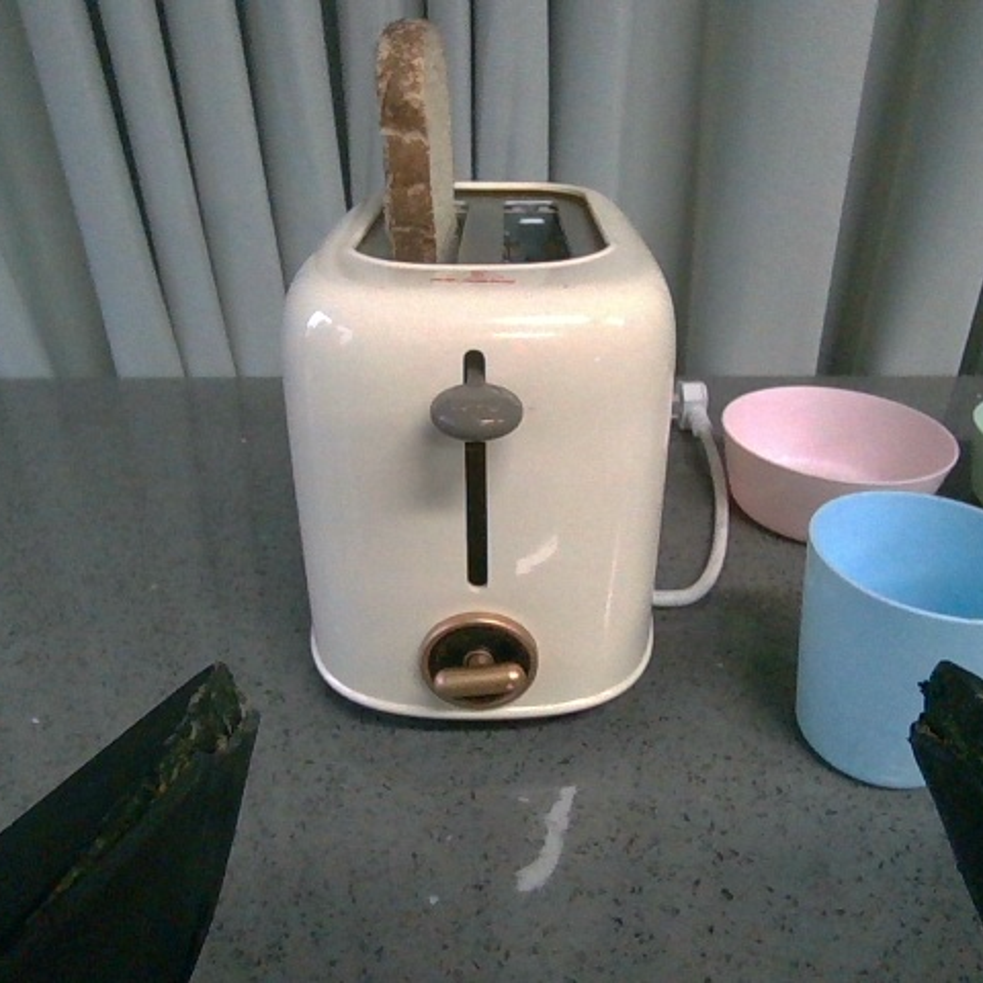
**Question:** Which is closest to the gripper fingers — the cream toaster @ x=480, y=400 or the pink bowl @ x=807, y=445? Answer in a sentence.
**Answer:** Closer one's the cream toaster.

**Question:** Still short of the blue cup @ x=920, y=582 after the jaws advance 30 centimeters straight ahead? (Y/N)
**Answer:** N.

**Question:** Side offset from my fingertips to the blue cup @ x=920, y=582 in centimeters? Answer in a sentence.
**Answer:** That's 15.0 centimeters right.

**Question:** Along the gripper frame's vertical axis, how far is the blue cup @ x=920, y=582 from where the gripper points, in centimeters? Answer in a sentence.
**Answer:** You'd move 10.8 centimeters down.

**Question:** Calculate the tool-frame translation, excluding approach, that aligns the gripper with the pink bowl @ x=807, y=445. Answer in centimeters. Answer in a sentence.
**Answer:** Shift 17.8 centimeters right and 14.3 centimeters down.

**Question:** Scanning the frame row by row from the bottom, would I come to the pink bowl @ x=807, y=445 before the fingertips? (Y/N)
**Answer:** N.

